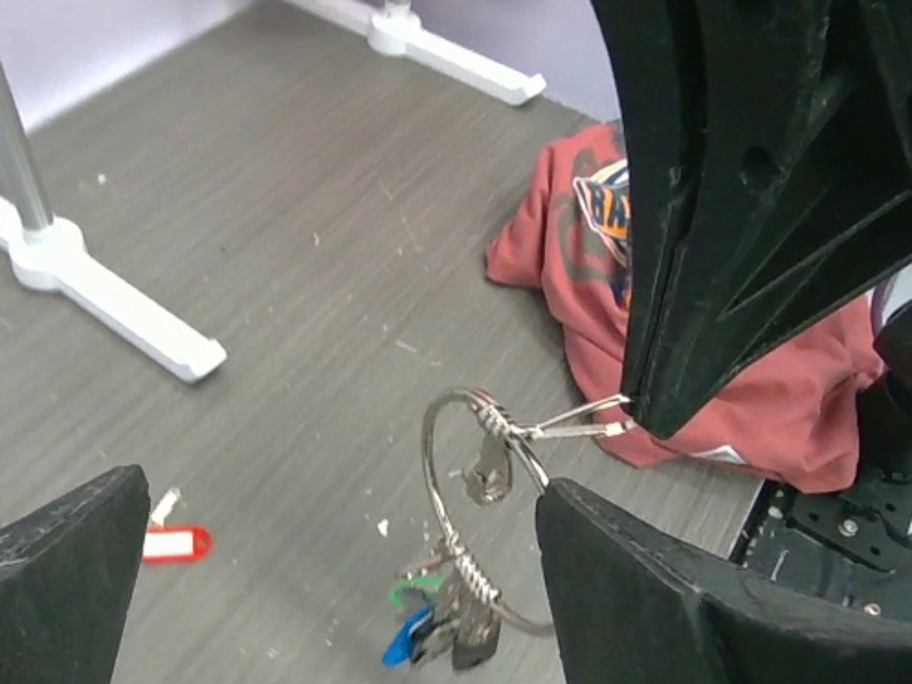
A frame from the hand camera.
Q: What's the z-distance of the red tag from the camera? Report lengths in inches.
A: 17.8
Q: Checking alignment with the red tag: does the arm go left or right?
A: left
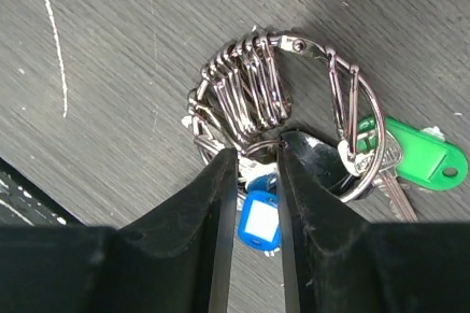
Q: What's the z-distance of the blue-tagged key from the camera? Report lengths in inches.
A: 8.0
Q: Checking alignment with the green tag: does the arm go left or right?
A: right
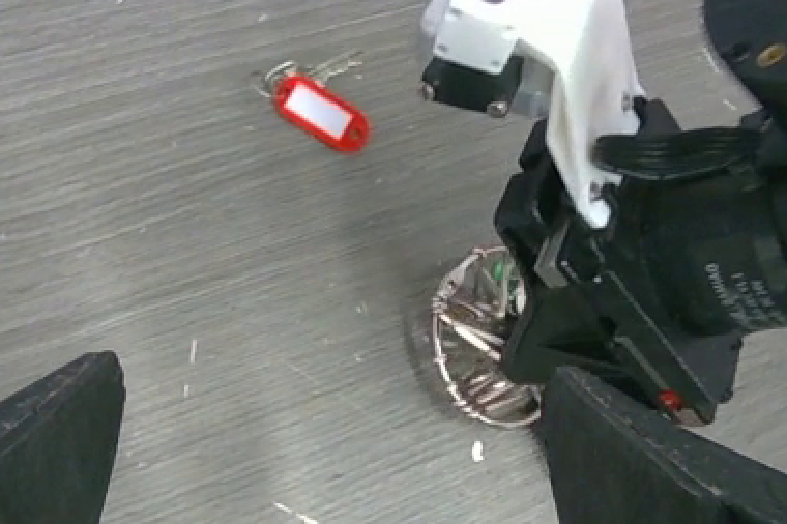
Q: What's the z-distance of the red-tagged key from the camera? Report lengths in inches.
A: 15.1
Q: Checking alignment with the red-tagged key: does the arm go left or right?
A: left
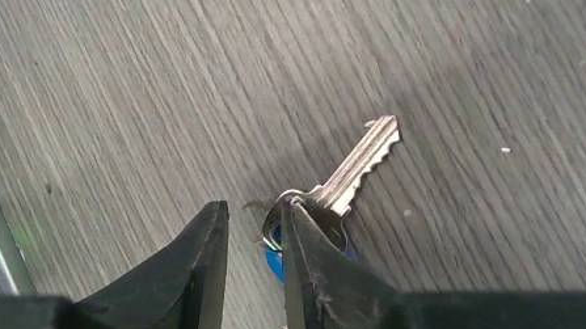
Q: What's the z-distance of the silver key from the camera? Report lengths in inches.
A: 5.9
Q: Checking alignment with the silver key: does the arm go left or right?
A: right
